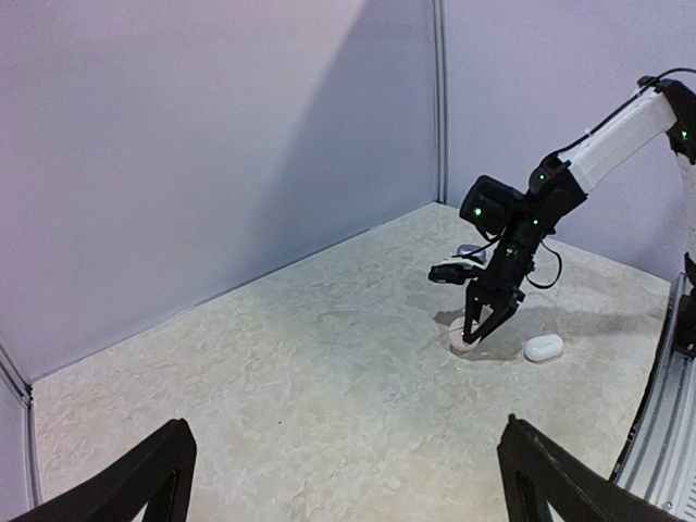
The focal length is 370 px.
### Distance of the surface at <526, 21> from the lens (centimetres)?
About 69.7 centimetres.

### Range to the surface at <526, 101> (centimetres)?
I'd estimate 79.4 centimetres.

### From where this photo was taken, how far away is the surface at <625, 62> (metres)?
I'd estimate 0.558 metres.

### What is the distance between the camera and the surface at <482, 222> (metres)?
Roughly 0.487 metres from the viewpoint.

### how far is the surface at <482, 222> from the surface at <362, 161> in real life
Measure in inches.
They're about 18.0 inches apart.

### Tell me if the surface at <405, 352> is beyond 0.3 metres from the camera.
Yes.

